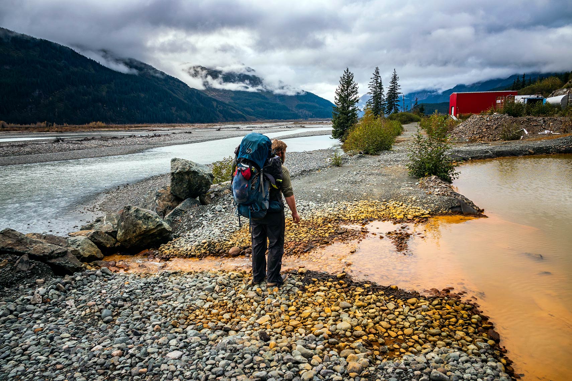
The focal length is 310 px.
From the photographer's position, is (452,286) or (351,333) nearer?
(351,333)

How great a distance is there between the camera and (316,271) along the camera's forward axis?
6.55 metres

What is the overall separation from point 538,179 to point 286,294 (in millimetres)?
15783

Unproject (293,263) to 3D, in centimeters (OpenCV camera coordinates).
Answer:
(18, 172, 719)

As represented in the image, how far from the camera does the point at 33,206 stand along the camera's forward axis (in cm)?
1524

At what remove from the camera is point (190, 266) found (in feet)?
25.2

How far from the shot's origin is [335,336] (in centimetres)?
445

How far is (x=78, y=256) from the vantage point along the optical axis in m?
7.66

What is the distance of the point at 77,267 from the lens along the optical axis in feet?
21.7

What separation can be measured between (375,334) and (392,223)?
5.69 meters

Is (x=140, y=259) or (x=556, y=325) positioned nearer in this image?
(x=556, y=325)

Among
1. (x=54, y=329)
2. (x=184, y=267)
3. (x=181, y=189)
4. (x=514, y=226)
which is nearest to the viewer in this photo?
(x=54, y=329)

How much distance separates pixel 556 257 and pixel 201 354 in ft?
27.1

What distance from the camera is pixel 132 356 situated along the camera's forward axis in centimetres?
409

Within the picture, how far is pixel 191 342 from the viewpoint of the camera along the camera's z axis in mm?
4375

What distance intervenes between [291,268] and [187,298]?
2275 millimetres

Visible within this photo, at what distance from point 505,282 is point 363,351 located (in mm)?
4028

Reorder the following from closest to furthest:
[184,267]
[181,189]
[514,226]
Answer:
[184,267] < [514,226] < [181,189]

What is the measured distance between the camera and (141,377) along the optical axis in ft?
12.3

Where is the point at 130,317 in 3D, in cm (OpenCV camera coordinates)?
(-254, 208, 503)

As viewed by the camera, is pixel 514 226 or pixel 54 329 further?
pixel 514 226

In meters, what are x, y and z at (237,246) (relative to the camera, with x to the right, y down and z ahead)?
(-1.30, 1.51, 8.32)

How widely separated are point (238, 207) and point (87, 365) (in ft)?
9.76
